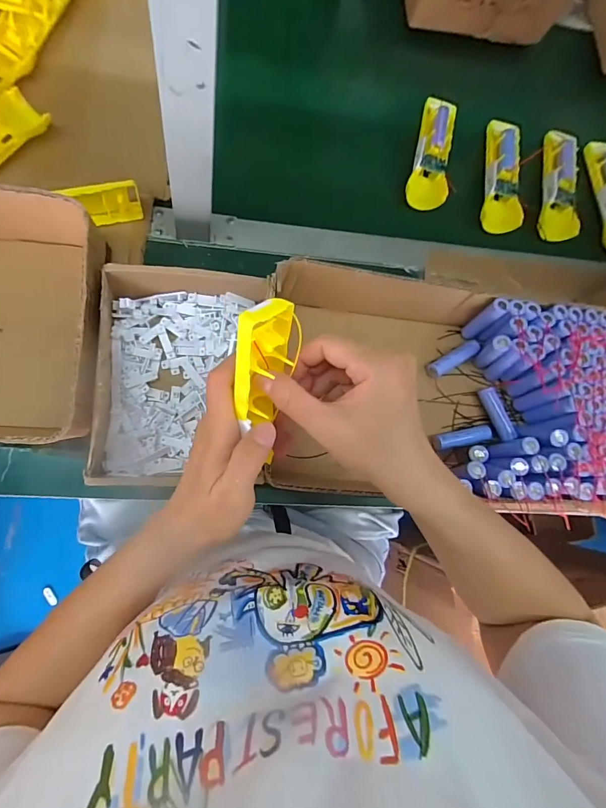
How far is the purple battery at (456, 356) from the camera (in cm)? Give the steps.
Opposite edges: (428, 374), (479, 343)
Real size ≈ 7.3 cm
Size in the image = sqrt((479 - 428)^2 + (374 - 343)^2) = 60 px
Focal length ≈ 380 px
Distance = focal length * real size / size in the image = 380 * 7.3 / 60 = 46.2 cm
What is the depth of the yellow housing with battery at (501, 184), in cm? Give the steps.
Opposite edges: (500, 120), (500, 235)
Real size ≈ 15.3 cm
Size in the image = 235 - 120 = 115 px
Distance = focal length * real size / size in the image = 380 * 15.3 / 115 = 50.6 cm
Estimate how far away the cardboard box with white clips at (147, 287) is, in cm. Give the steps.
Opposite edges: (171, 268), (171, 486)
Real size ≈ 22.9 cm
Size in the image = 486 - 268 = 218 px
Distance = focal length * real size / size in the image = 380 * 22.9 / 218 = 39.9 cm
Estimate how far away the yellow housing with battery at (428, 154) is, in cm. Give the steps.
Opposite edges: (447, 101), (422, 211)
Real size ≈ 14.8 cm
Size in the image = sqrt((447 - 422)^2 + (211 - 101)^2) = 113 px
Distance = focal length * real size / size in the image = 380 * 14.8 / 113 = 49.8 cm
